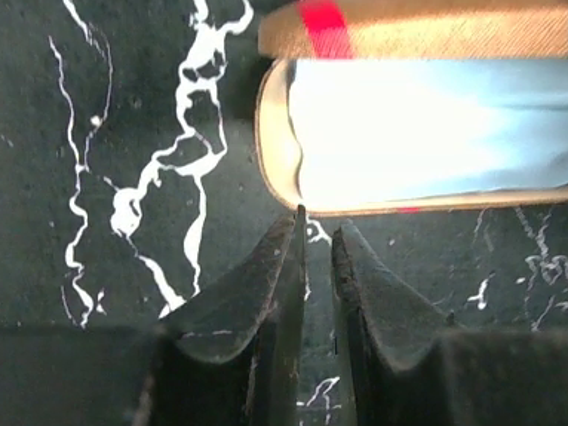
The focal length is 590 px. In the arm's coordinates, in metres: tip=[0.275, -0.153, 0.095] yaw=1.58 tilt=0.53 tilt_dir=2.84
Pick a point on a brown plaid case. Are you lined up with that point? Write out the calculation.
Brown plaid case: pixel (410, 20)
Where the gripper would land: (291, 141)
Offset right in the image ≈ 0.022 m
Offset up in the image ≈ 0.050 m
Image right, in the arm's axes = (cos(yaw), sin(yaw)) = (cos(1.58), sin(1.58)) = (-0.009, 1.000)
Image up, in the arm's axes = (-sin(yaw), cos(yaw)) = (-1.000, -0.009)
Move = offset right × image right + offset up × image up = 0.022 × (-0.009, 1.000) + 0.050 × (-1.000, -0.009) = (-0.050, 0.022) m
Target = tip + move = (0.275, -0.153) + (-0.050, 0.022) = (0.225, -0.131) m
Length of the move = √((-0.050)² + 0.022²) = 0.055 m
Lined up (within 0.02 m)? 0.055 ≥ 0.02, so no
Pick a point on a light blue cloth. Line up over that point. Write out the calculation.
Light blue cloth: pixel (389, 131)
Where the gripper would land: (291, 141)
Offset right in the image ≈ 0.034 m
Offset up in the image ≈ 0.003 m
Image right, in the arm's axes = (cos(yaw), sin(yaw)) = (cos(1.58), sin(1.58)) = (-0.009, 1.000)
Image up, in the arm's axes = (-sin(yaw), cos(yaw)) = (-1.000, -0.009)
Move = offset right × image right + offset up × image up = 0.034 × (-0.009, 1.000) + 0.003 × (-1.000, -0.009) = (-0.003, 0.034) m
Target = tip + move = (0.275, -0.153) + (-0.003, 0.034) = (0.272, -0.119) m
Length of the move = √((-0.003)² + 0.034²) = 0.034 m
Already lined up (within 0.02 m)? 0.034 ≥ 0.02, so no
